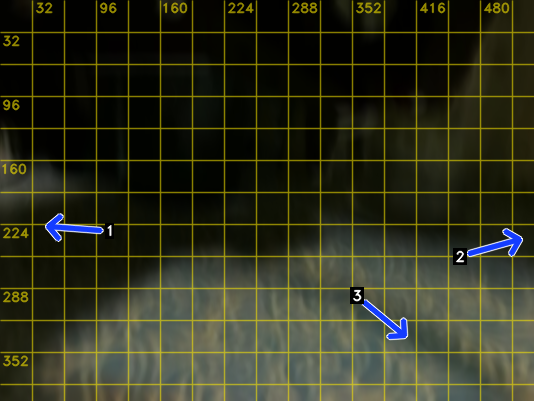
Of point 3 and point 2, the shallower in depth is point 3.
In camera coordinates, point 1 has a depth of 0.158 m.
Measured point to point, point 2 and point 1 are 0.185 m apart.
